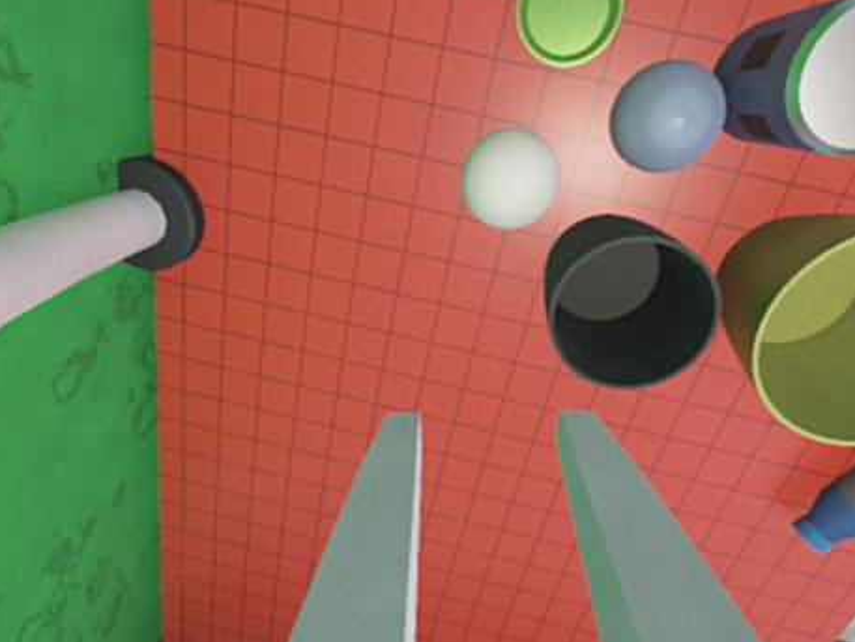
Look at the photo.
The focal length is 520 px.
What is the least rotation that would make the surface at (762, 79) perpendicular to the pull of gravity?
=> 90°
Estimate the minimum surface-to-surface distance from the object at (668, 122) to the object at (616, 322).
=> 0.030m
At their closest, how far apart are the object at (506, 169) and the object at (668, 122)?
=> 0.035m
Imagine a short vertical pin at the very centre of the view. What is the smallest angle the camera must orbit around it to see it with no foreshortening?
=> 66°
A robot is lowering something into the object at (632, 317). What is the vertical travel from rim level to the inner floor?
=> 0.094m
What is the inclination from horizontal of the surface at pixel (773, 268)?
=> 83°
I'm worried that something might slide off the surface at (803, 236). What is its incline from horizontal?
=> 82°
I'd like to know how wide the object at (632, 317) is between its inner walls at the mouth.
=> 0.093m
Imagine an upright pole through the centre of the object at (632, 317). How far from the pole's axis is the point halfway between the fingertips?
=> 0.096m
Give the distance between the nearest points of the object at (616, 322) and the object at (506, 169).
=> 0.023m
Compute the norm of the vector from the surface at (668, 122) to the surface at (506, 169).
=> 0.095m
